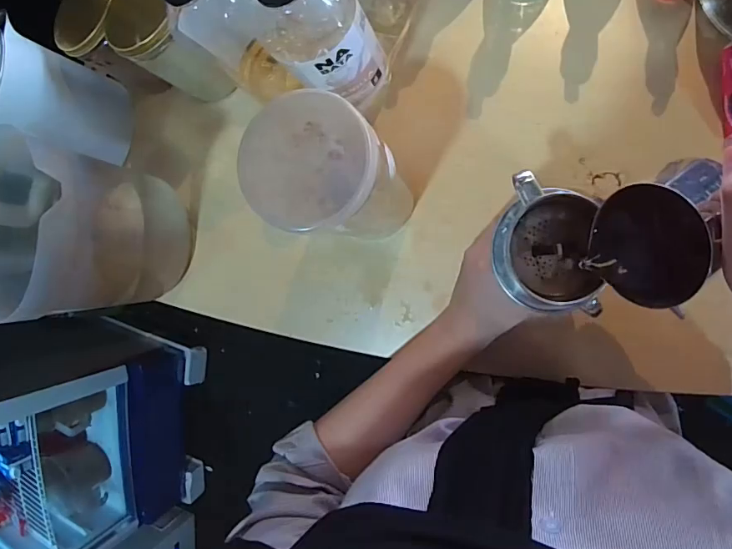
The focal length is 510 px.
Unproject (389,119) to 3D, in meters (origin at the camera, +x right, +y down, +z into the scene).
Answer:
(0.021, -0.158, 0.512)

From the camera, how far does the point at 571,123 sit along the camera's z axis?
18.27 inches

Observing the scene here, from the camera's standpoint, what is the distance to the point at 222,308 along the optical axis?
56.3 cm

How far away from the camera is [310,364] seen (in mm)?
1577

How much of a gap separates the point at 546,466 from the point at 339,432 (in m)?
0.219

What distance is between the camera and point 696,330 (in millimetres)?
442

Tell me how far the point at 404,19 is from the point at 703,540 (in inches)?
20.81

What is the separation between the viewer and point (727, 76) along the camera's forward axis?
0.401 m

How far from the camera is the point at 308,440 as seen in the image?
0.458 meters

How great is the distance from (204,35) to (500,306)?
0.364m

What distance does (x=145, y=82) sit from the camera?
0.580 metres

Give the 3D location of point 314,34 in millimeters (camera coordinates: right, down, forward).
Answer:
(-47, -170, 347)

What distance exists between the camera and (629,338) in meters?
0.457

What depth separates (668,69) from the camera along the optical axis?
0.436 m

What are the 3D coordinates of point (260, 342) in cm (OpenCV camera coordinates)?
(-34.0, 21.3, 158.8)
